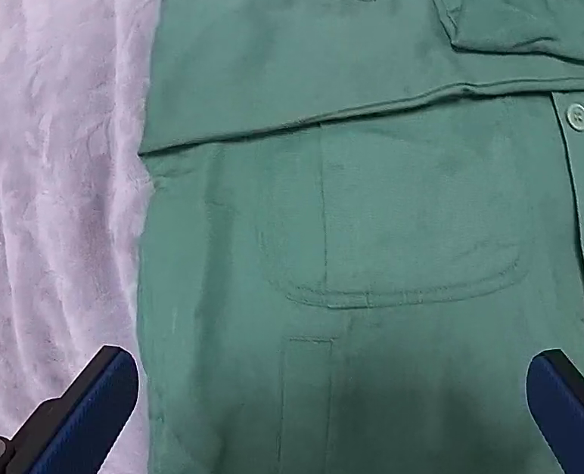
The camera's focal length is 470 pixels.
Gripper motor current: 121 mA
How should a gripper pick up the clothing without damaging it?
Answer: Pinch the fabric gently, avoiding the button.
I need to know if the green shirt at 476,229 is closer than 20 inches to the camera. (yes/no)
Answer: Yes
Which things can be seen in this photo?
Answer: A green garment, a pale fluffy fabric, two gripper fingers
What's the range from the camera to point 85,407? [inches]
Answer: Around 3.4 inches
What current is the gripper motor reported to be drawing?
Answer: 121 mA
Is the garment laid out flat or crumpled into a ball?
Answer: It is laid out mostly flat.
